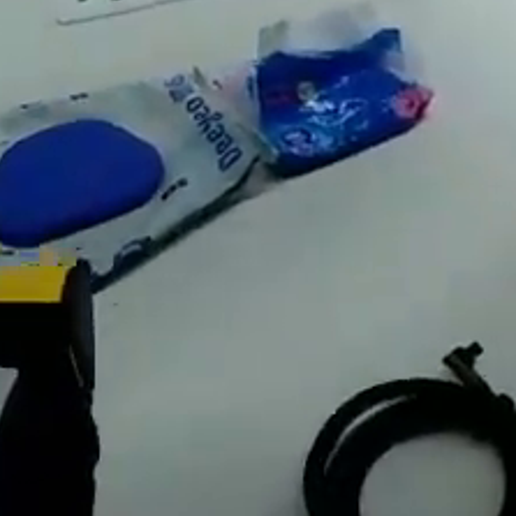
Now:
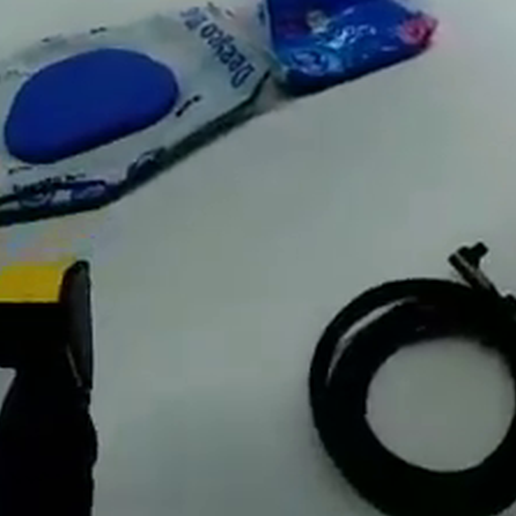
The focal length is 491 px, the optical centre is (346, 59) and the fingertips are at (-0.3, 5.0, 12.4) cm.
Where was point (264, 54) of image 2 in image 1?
[253, 137]
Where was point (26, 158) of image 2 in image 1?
[7, 241]
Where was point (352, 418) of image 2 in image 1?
[346, 510]
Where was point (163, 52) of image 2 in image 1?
[147, 126]
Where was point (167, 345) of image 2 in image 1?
[161, 440]
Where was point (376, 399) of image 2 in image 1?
[369, 492]
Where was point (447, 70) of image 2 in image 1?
[441, 145]
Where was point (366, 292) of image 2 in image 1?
[365, 391]
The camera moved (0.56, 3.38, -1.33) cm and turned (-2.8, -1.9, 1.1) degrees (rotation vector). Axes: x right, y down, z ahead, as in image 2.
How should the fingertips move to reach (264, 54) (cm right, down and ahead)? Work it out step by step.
In image 1: (253, 137)
Lens distortion: small
Without the rotation = (253, 137) rotated by (2.8, 1.9, -1.1) degrees = (272, 114)
Parallax in y = 114 - 54 = 60 px
Pixels from centre = 114 - 59 = 55 px
Depth = (focal length * move down - pixels from centre * move ahead) / parallax = (491 * 3.38 - 55 * (-1.33)) / 60 = (1659.58 - (-73.15)) / 60 = 1732.73 / 60 = 28.9 cm
Right of the camera = (x - centre x) * depth / focal length = (264 - 346) * 28.9 / 491 = -4.8 cm
Down from the camera = (y - centre y) * depth / focal length = (54 - 59) * 28.9 / 491 = -0.3 cm
Offset = (right, down, depth) - fingertips = (-4.8, -0.3, 28.9) - (-0.3, 5.0, 12.4) = (-4.5, -5.3, 16.5) cm
Between the fingers? no
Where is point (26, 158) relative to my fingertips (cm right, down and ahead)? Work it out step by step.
In image 1: (7, 241)
Lens distortion: too large to triangulate
Depth by eye ≈ 22.0 cm
Right of the camera ≈ -17.3 cm
Down from the camera ≈ 5.3 cm
Offset = (right, down, depth) - fingertips = (-17.3, 5.3, 22.0) - (-0.3, 5.0, 12.4) = (-17.0, 0.3, 9.6) cm
Between the fingers? no
